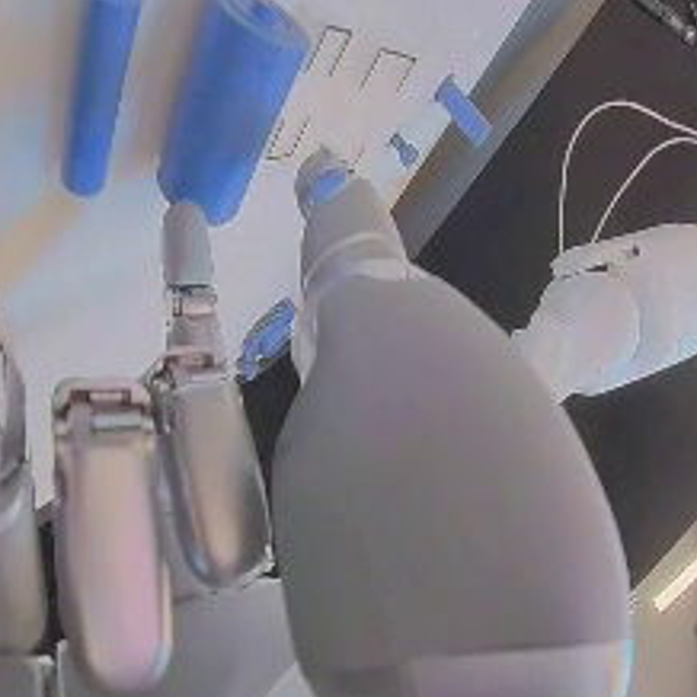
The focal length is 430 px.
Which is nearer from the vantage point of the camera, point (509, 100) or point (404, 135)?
point (404, 135)

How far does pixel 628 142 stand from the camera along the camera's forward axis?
62.2cm

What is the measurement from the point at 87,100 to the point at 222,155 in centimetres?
4.3

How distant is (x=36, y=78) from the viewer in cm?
8.2

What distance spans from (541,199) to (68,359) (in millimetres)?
762

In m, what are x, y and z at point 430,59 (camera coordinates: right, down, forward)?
(0.056, -0.147, 0.252)

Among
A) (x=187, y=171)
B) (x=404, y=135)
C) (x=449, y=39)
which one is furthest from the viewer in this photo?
(x=404, y=135)

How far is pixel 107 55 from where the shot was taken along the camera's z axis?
0.265 ft

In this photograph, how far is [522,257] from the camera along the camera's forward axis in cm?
77.3

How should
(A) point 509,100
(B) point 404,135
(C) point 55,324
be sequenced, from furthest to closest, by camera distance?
1. (A) point 509,100
2. (B) point 404,135
3. (C) point 55,324

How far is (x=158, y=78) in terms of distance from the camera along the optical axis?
0.376 feet

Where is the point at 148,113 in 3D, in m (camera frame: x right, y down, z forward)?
(-0.064, -0.062, 0.122)

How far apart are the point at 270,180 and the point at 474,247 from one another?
0.670 metres

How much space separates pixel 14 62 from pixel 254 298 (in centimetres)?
25.0

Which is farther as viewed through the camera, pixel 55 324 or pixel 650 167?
pixel 650 167

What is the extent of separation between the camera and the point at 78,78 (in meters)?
0.083

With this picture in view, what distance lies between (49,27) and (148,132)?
0.052 meters

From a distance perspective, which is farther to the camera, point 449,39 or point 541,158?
point 541,158

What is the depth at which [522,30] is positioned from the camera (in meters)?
0.357

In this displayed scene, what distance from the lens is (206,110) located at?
11.2cm

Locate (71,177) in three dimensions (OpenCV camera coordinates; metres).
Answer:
(-0.076, -0.038, 0.099)

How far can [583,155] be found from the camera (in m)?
0.666

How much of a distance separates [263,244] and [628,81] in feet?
2.275
